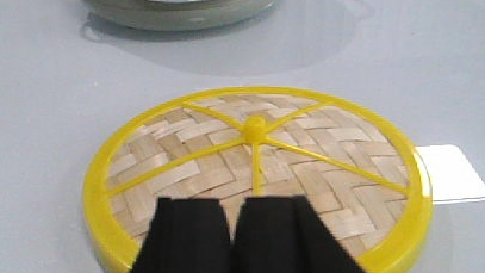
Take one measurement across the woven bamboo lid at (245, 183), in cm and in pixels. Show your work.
Real size ≈ 21.5 cm
Edges: (86, 179), (429, 189)
Size in the image = √((429 - 86)² + (189 - 179)²) = 343 px
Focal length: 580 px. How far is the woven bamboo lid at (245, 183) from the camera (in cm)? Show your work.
Depth = focal length · real size / size in the image = 580 · 21.5 / 343 = 36.4 cm
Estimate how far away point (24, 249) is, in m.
0.35
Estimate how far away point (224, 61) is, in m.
0.57
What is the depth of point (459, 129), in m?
0.45
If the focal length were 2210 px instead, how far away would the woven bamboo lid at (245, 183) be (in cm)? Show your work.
Depth = focal length · real size / size in the image = 2210 · 21.5 / 343 = 138.5 cm
